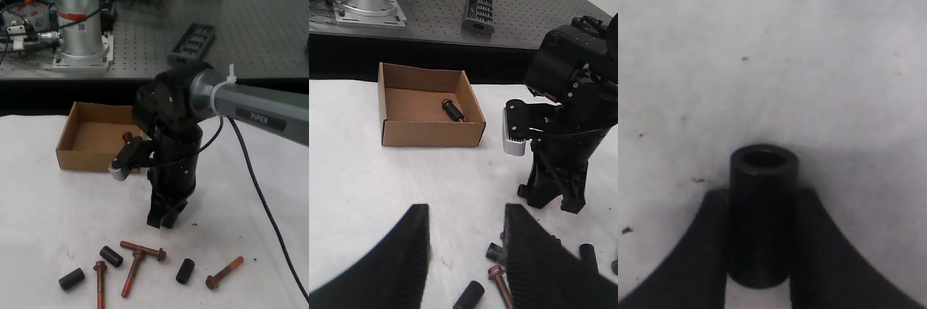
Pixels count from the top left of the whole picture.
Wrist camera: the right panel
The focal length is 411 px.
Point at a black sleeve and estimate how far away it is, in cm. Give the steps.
Pixel: (764, 215)
Opposite edges: (757, 288), (765, 144)
Apparent size = √((765 - 757)² + (288 - 144)²) = 144 px
Actual size ≈ 3.7 cm
Distance from the camera = focal length · actual size / apparent size = 411 · 3.7 / 144 = 10.6 cm
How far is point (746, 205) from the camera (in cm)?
10.1
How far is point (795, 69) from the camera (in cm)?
10.6
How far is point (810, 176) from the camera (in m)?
0.12
